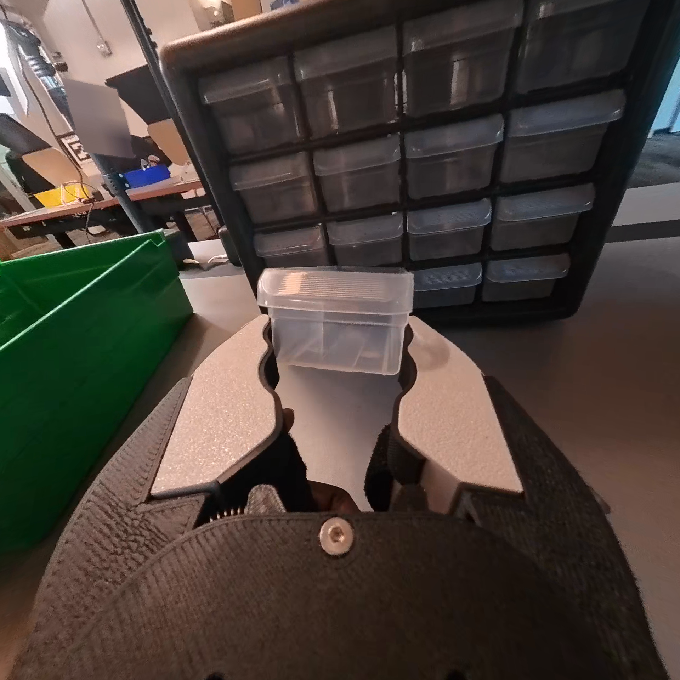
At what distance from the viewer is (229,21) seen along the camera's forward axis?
3.658 metres

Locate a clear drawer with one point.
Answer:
[334,342]

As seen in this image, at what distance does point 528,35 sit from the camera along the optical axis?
0.145 meters

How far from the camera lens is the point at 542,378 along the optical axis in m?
0.201

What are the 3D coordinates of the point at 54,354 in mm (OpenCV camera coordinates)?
(-185, 9, 184)

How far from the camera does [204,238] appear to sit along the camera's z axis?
2.584m

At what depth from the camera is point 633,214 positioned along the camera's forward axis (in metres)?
0.374

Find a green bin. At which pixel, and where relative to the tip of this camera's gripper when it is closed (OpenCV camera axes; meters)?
(84, 349), offset (-0.185, 0.017, 0.064)

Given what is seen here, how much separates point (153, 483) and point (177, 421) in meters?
0.017

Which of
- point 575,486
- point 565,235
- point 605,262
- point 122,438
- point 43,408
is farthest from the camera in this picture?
point 605,262

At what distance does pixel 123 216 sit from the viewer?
200.6 cm

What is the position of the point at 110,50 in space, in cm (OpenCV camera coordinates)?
(-293.4, -370.3, 364.4)

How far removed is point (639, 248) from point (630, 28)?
25.3 cm

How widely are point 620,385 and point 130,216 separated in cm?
90.5

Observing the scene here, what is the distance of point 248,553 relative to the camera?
4.7cm

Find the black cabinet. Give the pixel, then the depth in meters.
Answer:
(257, 40), 0.151 meters

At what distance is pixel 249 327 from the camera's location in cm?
11.6

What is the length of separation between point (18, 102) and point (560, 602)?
913 millimetres

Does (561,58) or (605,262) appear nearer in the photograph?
(561,58)

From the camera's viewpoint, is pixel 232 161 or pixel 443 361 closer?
pixel 443 361
